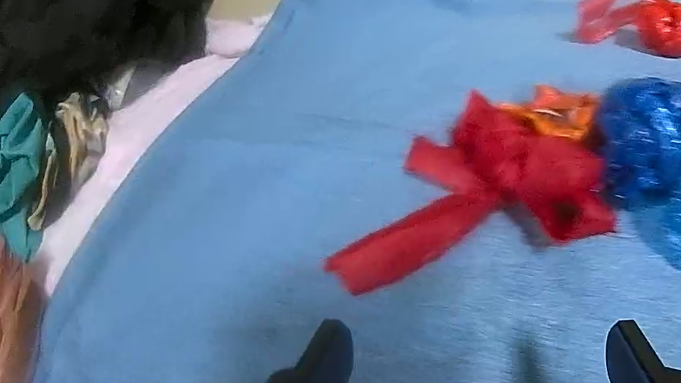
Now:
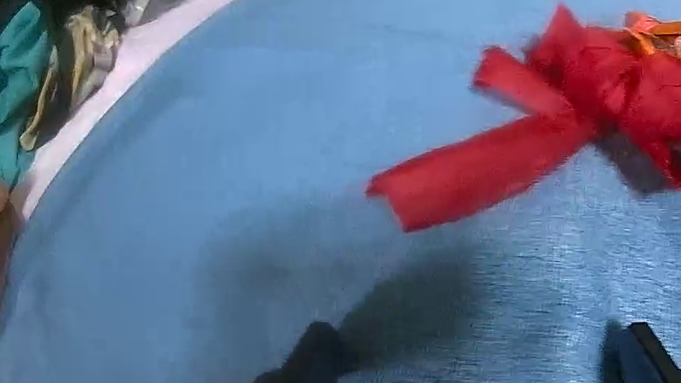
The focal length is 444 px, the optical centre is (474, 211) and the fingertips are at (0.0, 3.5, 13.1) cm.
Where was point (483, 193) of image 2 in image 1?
[411, 260]
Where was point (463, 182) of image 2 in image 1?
[396, 254]
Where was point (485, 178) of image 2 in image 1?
[413, 248]
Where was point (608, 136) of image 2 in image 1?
[511, 203]
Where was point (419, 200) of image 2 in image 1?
[363, 271]
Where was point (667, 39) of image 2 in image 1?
[562, 112]
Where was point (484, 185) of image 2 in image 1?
[412, 254]
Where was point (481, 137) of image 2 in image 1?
[410, 217]
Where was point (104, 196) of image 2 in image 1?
[118, 274]
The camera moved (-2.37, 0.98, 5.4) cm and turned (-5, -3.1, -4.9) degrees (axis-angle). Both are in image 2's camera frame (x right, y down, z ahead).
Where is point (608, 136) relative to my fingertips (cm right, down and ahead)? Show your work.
Same point in image 1: (511, 203)
Lens distortion: too large to triangulate
Depth ≈ 18.3 cm
Right of the camera ≈ 5.8 cm
Down from the camera ≈ -3.2 cm
From the fingertips = (right, down, depth) − fingertips = (5.8, -3.2, 18.3) − (0.0, 3.5, 13.1) = (5.8, -6.7, 5.2) cm
Would closing now pinch that exact spot? no
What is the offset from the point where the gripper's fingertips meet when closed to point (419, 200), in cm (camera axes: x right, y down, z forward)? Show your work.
Same point in image 1: (363, 271)
Lens distortion: too large to triangulate
Depth ≈ 14.4 cm
Right of the camera = (x − centre x) × depth / focal length = (419 − 474) × 14.4 / 444 = -1.8 cm
Down from the camera = (y − centre y) × depth / focal length = (200 − 211) × 14.4 / 444 = -0.4 cm
From the fingertips = (right, down, depth) − fingertips = (-1.8, -0.4, 14.4) − (0.0, 3.5, 13.1) = (-1.8, -3.9, 1.3) cm
Would closing now pinch that exact spot? no
